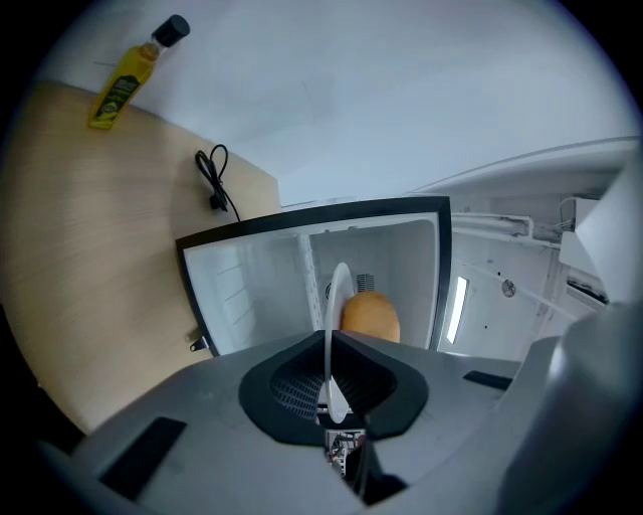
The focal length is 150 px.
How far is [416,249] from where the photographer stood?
0.22 meters

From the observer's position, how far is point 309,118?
0.32 m

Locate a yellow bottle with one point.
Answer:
[132,71]

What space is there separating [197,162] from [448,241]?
1.703 ft

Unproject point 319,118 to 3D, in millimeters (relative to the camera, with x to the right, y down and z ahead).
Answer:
(-9, -368, 320)

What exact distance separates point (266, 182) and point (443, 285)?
760 millimetres

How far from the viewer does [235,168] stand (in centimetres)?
42.6

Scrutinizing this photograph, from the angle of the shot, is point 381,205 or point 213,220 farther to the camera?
point 213,220

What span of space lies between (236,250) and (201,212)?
12.6cm

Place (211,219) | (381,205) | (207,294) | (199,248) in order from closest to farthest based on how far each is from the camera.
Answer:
(381,205) → (199,248) → (207,294) → (211,219)

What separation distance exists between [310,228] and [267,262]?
0.26 m

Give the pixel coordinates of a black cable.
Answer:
(213,177)

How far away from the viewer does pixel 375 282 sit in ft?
1.29

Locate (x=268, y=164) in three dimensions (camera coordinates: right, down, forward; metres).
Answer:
(-0.234, -0.394, 0.569)

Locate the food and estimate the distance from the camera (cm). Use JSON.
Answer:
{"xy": [372, 314], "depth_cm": 12.6}

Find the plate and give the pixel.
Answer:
[337,293]

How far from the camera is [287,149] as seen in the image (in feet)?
1.55

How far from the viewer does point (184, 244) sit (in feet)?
0.68

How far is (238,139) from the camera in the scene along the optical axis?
33.9 centimetres

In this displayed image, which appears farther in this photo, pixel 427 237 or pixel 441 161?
pixel 441 161

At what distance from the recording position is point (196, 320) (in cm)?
24.9
